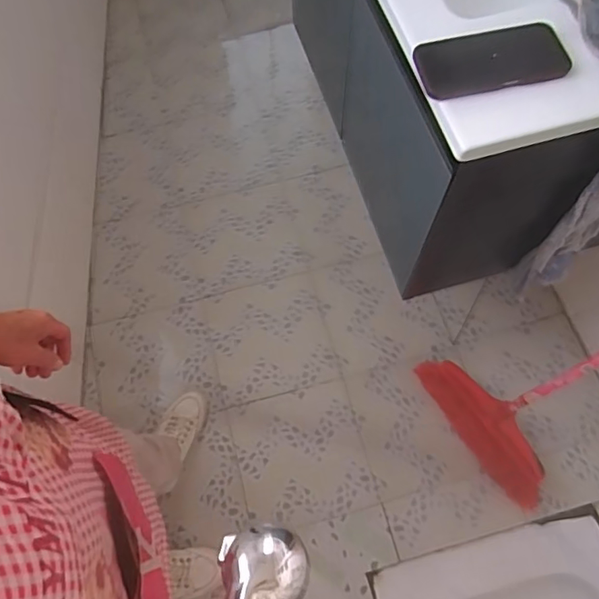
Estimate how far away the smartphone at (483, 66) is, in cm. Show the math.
Opposite edges: (418, 74), (564, 48)
True size across the line of sight: about 16.6 cm
Apparent size = sqrt((564 - 418)^2 + (74 - 48)^2) = 148 px
Focal length: about 510 px
Distance from the camera = focal length * true size / apparent size = 510 * 16.6 / 148 = 57.2 cm
